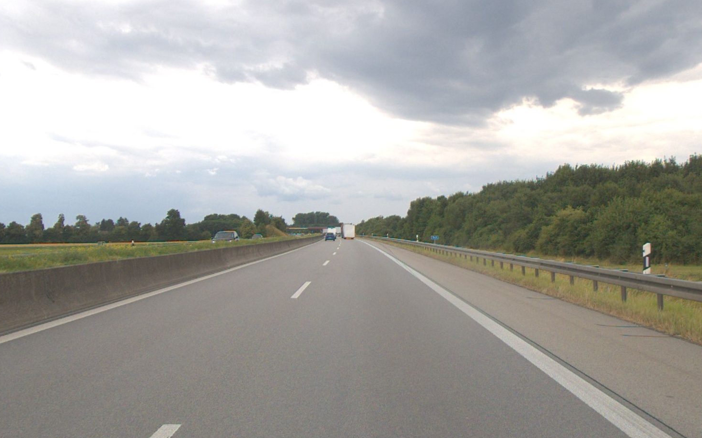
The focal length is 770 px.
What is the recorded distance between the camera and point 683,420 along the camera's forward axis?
6.29 meters

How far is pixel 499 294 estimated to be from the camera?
19.3m

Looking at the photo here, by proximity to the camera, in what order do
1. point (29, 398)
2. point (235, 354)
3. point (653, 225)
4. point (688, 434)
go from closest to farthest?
1. point (688, 434)
2. point (29, 398)
3. point (235, 354)
4. point (653, 225)

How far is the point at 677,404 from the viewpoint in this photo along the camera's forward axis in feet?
23.1

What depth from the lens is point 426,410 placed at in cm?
673

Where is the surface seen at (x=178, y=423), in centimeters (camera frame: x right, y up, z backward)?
(-140, -158, -630)

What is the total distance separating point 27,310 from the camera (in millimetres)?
12979

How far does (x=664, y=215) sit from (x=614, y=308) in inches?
2276

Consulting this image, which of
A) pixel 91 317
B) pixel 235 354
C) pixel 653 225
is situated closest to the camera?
pixel 235 354

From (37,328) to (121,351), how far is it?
10.6ft

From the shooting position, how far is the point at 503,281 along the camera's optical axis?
25.0 m

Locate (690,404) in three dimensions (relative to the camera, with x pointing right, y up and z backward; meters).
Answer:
(3.07, -1.60, -6.91)

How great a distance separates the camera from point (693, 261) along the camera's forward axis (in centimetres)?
6534

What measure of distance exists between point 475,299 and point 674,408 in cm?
1111

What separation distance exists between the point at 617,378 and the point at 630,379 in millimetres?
137

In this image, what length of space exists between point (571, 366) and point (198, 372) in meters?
4.25

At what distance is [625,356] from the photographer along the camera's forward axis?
377 inches

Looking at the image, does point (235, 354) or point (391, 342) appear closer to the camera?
point (235, 354)

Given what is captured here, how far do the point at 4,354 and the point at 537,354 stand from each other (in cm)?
681

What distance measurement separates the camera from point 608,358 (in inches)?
369

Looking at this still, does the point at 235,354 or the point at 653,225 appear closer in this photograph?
the point at 235,354

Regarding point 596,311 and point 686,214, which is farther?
point 686,214

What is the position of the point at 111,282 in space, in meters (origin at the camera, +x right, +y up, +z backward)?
(-5.44, -1.38, -17.76)
